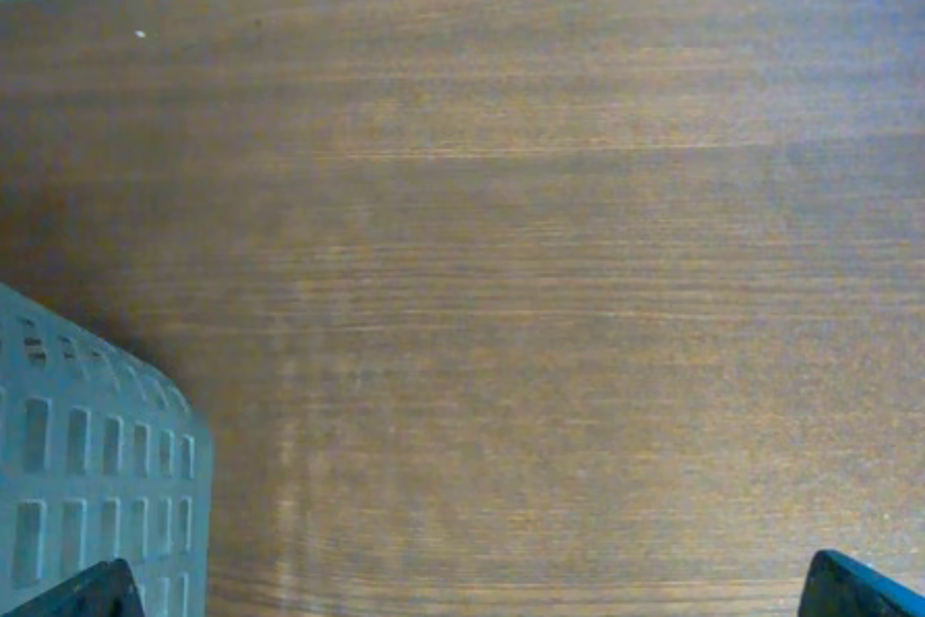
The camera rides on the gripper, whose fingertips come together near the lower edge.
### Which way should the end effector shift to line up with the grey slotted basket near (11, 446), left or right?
left

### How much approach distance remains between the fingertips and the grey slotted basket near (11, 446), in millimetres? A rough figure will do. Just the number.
112

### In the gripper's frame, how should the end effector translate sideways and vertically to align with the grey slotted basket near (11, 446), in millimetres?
152 left, then 51 down

